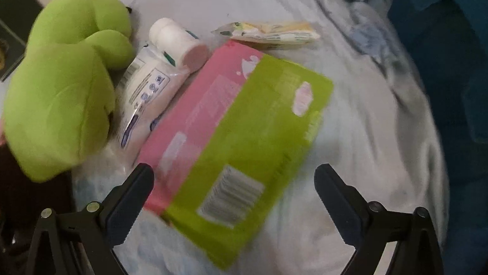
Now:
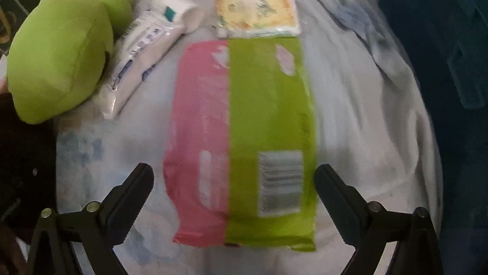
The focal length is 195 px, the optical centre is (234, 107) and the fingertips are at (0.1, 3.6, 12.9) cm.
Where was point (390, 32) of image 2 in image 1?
[403, 50]
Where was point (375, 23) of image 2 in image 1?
[388, 43]
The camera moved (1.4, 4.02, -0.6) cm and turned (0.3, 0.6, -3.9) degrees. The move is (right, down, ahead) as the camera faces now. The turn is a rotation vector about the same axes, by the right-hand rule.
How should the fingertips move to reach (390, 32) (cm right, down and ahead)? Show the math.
In image 1: (403, 50)
Lens distortion: too large to triangulate
Depth by eye ≈ 17.2 cm
Right of the camera ≈ 19.7 cm
Down from the camera ≈ -9.5 cm
From the fingertips = (right, down, depth) − fingertips = (19.7, -9.5, 17.2) − (0.1, 3.6, 12.9) = (19.6, -13.1, 4.3) cm
Between the fingers? no
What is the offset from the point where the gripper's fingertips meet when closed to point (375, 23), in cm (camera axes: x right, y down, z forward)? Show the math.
In image 1: (388, 43)
Lens distortion: too large to triangulate
Depth by eye ≈ 18.0 cm
Right of the camera ≈ 17.7 cm
Down from the camera ≈ -10.6 cm
From the fingertips = (right, down, depth) − fingertips = (17.7, -10.6, 18.0) − (0.1, 3.6, 12.9) = (17.6, -14.2, 5.1) cm
Between the fingers? no
